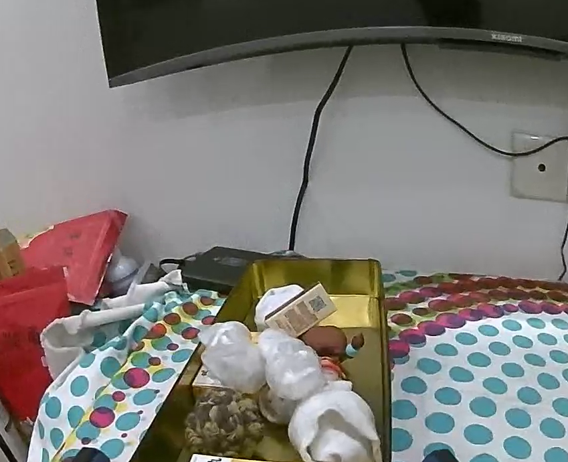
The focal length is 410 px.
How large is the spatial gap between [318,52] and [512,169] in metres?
0.289

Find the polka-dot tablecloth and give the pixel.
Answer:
(526, 405)

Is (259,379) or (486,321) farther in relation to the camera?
(486,321)

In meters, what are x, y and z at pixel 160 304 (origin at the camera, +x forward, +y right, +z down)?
(0.502, -0.157, 0.091)

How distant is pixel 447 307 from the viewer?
1.485ft

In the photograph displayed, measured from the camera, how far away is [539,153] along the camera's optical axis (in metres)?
0.458

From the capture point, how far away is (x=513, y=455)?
237mm

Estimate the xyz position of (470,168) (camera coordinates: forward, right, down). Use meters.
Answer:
(0.499, 0.241, -0.093)

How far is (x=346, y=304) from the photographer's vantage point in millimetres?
468

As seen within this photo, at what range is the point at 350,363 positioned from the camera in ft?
1.196

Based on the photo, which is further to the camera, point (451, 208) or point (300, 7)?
point (451, 208)

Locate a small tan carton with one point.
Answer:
[311,307]

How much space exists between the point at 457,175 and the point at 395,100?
0.125 metres

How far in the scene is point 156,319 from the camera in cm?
48.3

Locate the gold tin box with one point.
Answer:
(372, 351)

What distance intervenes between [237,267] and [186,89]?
27.4cm

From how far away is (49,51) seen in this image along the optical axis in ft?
1.961

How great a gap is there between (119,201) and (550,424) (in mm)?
676

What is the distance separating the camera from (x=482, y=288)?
49.1 cm
